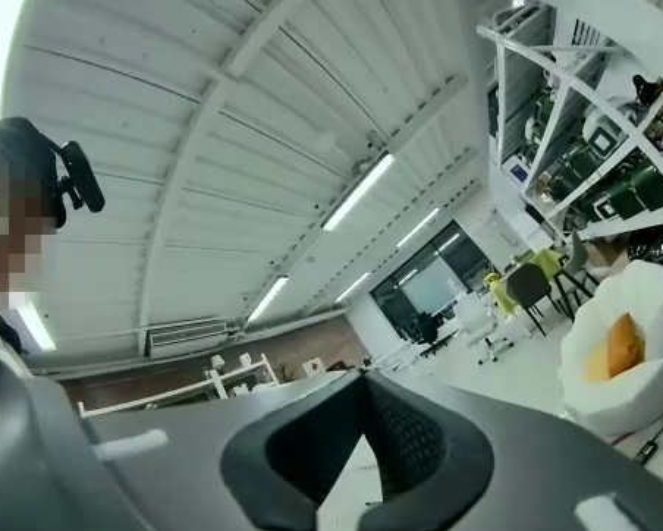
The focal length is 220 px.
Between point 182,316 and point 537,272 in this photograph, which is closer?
point 537,272

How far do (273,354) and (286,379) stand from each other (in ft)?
2.316

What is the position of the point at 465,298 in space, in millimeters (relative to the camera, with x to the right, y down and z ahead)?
(1962, 502, 2876)

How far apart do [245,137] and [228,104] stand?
12.72 inches

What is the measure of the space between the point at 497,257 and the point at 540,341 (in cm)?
319.9

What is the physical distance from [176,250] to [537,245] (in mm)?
6578

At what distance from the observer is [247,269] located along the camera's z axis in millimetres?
3292

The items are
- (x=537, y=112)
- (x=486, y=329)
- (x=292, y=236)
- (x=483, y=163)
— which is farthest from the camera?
(x=483, y=163)

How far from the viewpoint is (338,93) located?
1.700 meters

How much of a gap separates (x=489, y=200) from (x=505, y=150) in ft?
10.866

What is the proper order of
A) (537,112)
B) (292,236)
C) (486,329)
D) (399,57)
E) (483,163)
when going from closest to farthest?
(537,112) → (399,57) → (486,329) → (292,236) → (483,163)

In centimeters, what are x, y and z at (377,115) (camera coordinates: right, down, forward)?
(45.6, -163.3, 208.2)

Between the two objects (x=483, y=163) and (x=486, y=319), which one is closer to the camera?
(x=486, y=319)

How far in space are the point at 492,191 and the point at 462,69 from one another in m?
3.672

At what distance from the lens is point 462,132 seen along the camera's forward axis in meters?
2.932

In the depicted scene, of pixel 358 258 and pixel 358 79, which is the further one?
pixel 358 258

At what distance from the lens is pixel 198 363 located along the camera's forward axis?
3.905 m

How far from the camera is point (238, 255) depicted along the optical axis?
2.950 meters

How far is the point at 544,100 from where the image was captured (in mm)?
841

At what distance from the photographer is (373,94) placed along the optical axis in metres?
1.835

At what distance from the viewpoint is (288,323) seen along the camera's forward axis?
5222 mm

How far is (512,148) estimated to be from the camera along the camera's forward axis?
6.164 feet

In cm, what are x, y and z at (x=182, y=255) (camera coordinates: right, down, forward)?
(-174.3, -10.3, 241.1)
